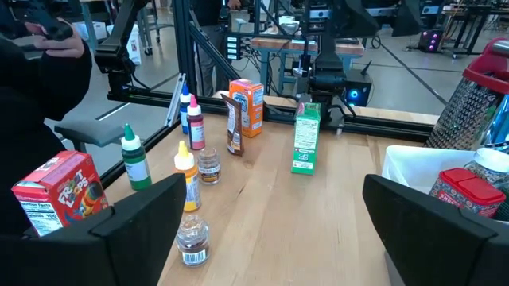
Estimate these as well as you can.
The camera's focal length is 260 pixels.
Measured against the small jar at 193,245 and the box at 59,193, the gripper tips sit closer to the small jar.
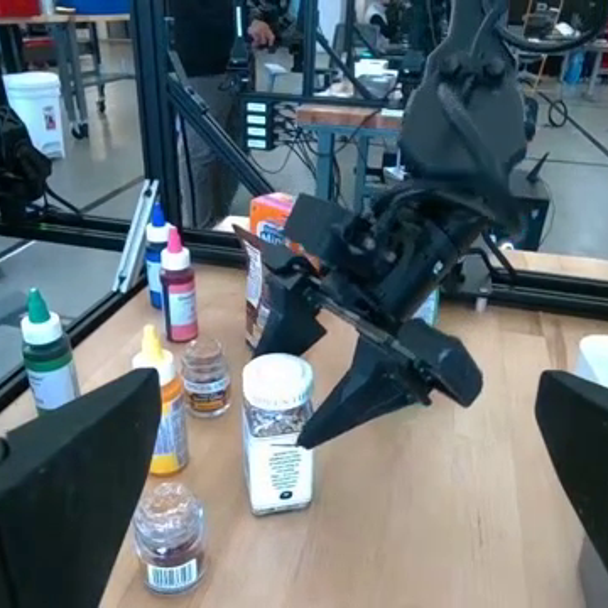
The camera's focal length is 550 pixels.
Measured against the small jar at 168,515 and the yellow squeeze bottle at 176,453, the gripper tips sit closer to the small jar.
